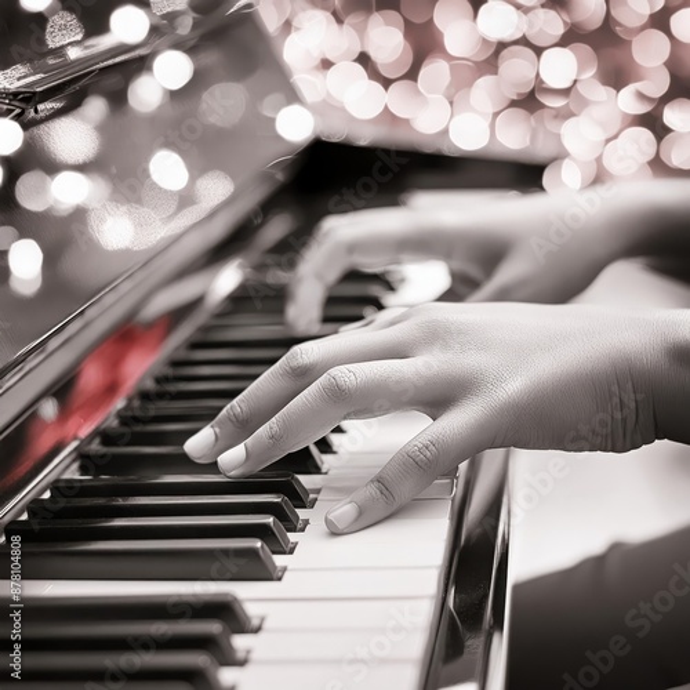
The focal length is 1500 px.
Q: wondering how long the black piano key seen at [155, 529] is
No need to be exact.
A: approximately 96 millimetres
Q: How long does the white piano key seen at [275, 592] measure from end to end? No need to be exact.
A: approximately 134 millimetres
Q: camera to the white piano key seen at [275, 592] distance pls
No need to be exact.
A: approximately 490 millimetres
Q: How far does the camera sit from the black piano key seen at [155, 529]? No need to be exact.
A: approximately 518 millimetres
